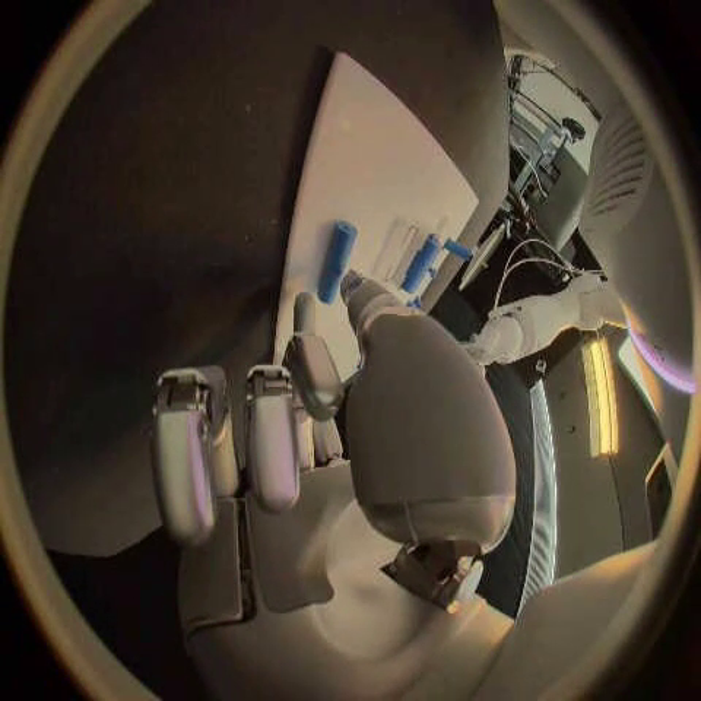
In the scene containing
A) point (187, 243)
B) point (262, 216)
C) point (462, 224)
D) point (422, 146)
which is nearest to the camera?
point (187, 243)

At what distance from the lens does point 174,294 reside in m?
0.07

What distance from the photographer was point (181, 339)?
0.09m

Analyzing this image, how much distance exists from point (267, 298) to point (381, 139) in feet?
0.37

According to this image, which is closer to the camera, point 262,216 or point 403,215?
point 262,216

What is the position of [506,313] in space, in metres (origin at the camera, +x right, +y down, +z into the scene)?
(0.379, -0.071, 0.373)

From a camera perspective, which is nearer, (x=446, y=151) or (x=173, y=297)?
(x=173, y=297)

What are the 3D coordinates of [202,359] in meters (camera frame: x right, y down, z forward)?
(-0.095, 0.005, 0.109)

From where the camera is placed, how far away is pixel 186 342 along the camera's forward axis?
9.3cm

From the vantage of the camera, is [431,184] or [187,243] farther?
[431,184]

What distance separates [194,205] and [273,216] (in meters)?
0.04

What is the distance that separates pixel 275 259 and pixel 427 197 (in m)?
0.16

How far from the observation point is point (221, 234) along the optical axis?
7.5 centimetres

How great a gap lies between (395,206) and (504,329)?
14.94 inches

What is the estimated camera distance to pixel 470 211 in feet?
0.94

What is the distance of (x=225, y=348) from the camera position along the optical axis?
12.1cm

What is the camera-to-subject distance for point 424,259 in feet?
0.65

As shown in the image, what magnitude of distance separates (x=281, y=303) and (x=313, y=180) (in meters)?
0.07

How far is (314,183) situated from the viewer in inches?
3.59

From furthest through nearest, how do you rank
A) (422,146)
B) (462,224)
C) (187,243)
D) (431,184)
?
(462,224), (431,184), (422,146), (187,243)

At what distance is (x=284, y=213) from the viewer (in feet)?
0.31

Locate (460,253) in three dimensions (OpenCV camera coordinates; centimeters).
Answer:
(17.8, -12.1, 26.2)

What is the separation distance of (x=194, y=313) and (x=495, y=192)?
0.60 m
